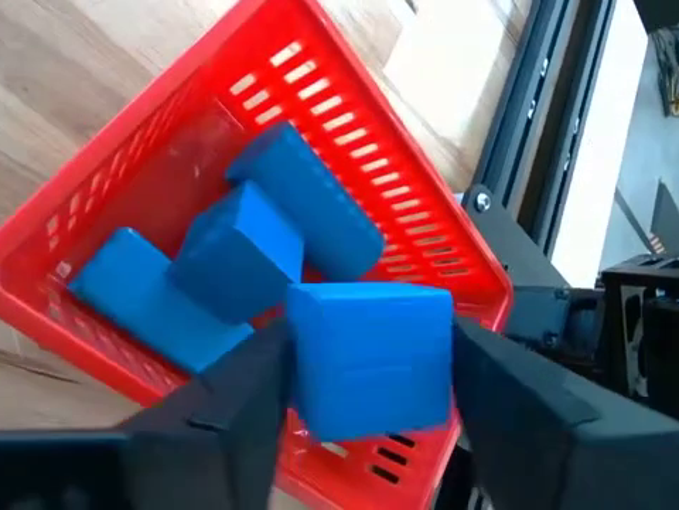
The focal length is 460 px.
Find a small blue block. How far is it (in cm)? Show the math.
Position in the image: (369, 327)
Endpoints: (297, 362), (450, 359)
Apparent size = sqrt((450 - 297)^2 + (362 - 359)^2) = 153 px
True size: about 3.1 cm
Depth = focal length * true size / apparent size = 460 * 3.1 / 153 = 9.3 cm
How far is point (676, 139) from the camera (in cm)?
326.1
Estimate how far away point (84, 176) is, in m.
0.094
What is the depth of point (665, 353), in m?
0.148
